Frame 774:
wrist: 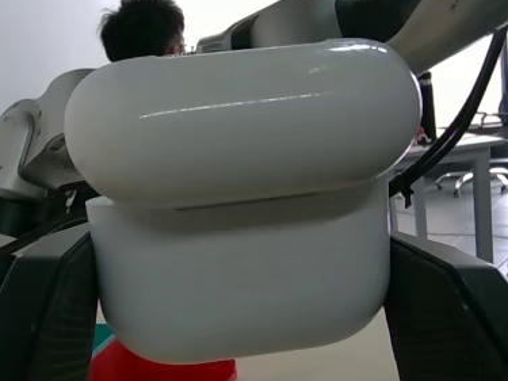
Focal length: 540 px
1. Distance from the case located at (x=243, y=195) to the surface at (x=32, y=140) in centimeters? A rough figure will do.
27
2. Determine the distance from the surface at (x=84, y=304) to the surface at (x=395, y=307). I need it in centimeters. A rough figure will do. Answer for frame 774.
5
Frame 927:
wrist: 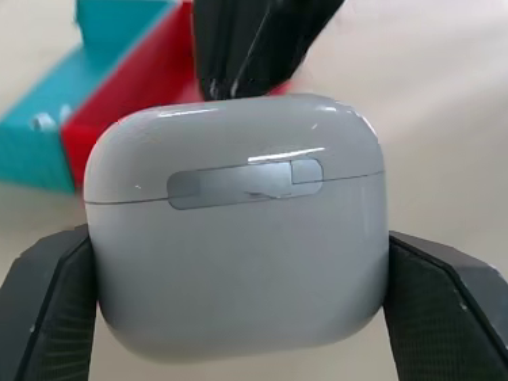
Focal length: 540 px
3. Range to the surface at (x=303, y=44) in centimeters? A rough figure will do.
12
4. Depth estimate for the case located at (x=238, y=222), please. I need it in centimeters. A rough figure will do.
9
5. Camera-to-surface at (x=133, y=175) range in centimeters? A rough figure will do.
9
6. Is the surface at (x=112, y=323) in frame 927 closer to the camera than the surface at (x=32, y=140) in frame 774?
yes
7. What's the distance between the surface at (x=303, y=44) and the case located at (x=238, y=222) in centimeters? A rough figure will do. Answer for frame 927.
5
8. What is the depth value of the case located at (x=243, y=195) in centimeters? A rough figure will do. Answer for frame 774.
8
